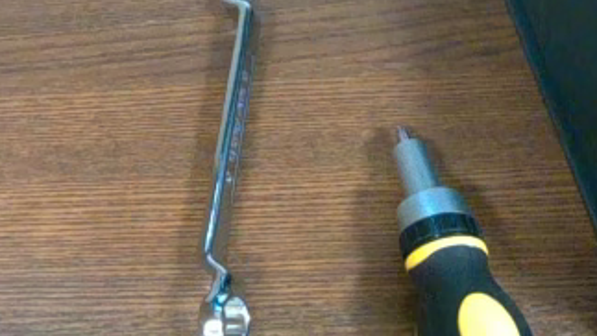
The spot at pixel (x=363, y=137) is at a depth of 9.3 in.
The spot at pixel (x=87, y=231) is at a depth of 8.1 in.
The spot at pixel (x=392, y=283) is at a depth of 8.1 in.
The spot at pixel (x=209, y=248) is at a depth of 8.0 in.
